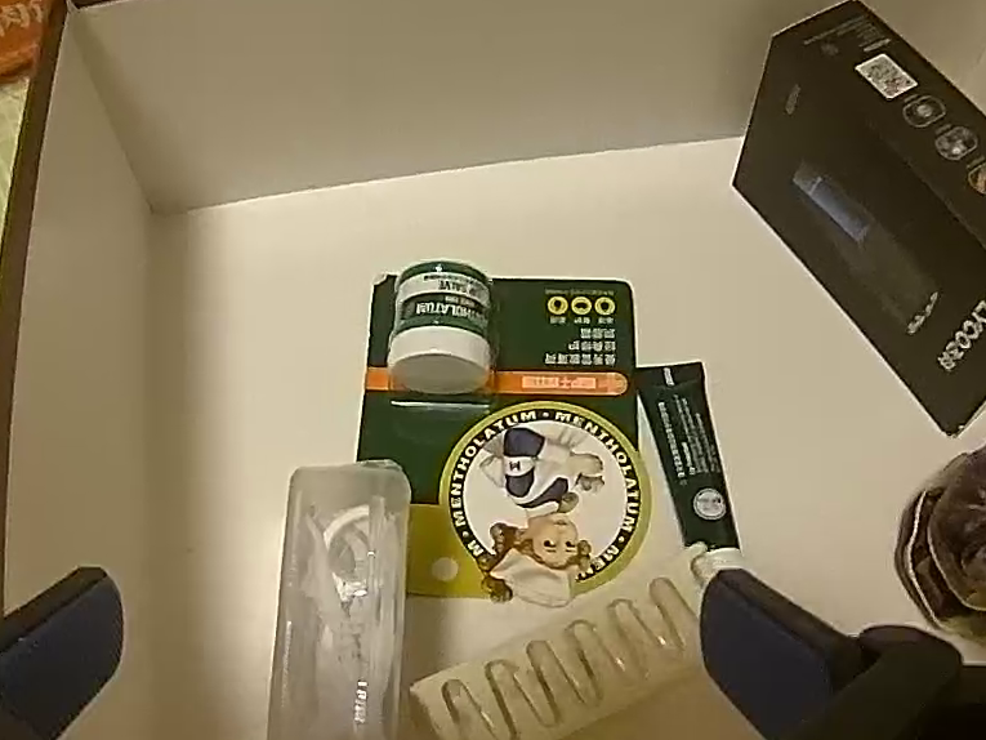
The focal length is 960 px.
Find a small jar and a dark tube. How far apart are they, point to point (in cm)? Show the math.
Small jar: at (441, 328), depth ≈ 29.3 cm
Dark tube: at (695, 460), depth ≈ 29.2 cm
Offset across the image ≈ 9.1 cm
Depth offset = 29.3 - 29.2 = 0.1 cm
Straight-line distance = √(offset across the image² + depth offset²) = √(9.1² + 0.1²) = 9.1 cm
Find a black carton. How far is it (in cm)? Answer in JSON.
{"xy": [922, 209], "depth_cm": 25.9}
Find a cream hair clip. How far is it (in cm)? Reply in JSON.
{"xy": [552, 681], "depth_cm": 22.6}
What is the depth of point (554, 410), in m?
0.31
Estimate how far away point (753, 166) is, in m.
0.33
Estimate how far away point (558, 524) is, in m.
0.29
